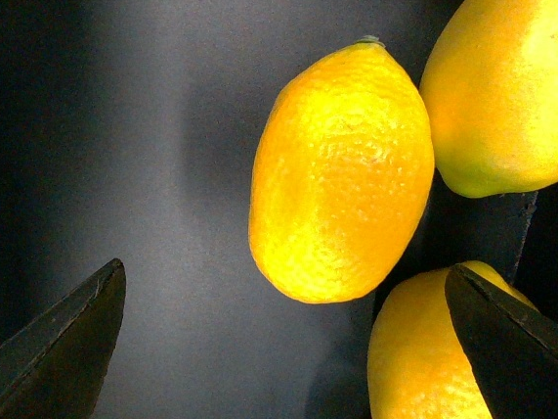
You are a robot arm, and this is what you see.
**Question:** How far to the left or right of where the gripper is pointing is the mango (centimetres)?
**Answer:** 5.6 to the right

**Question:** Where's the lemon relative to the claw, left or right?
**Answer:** right

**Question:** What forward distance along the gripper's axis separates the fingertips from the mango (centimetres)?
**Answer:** 2.6

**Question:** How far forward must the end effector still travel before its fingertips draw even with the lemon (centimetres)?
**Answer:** 1.4

